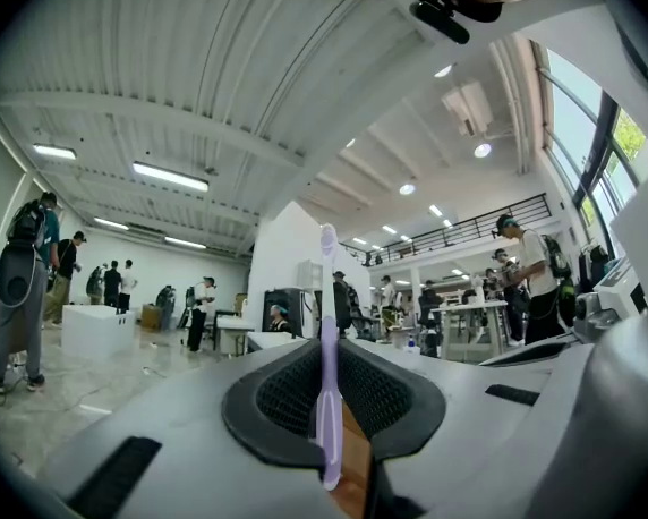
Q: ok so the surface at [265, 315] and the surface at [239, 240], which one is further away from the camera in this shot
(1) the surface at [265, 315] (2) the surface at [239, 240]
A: 2
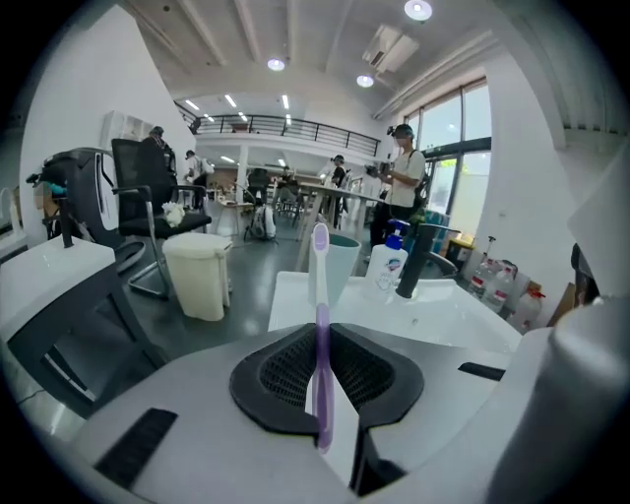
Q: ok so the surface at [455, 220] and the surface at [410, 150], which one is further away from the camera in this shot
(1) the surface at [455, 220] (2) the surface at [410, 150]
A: 1
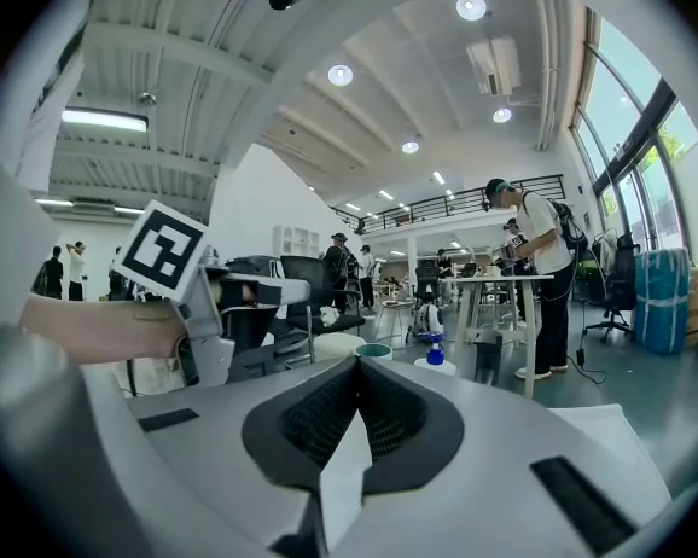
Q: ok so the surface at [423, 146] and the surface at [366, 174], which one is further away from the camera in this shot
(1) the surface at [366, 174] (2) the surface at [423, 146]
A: 1
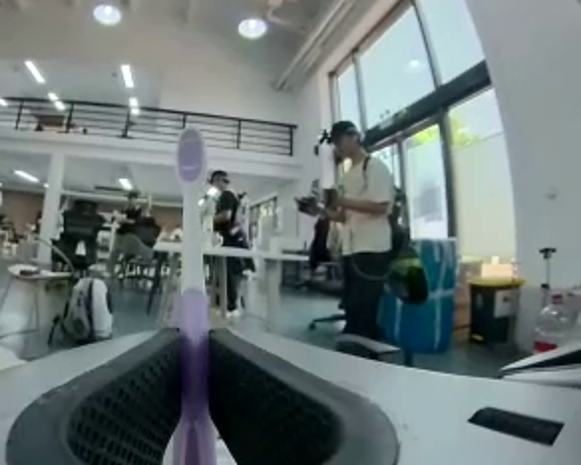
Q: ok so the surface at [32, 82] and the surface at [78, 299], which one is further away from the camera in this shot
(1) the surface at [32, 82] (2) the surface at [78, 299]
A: 1
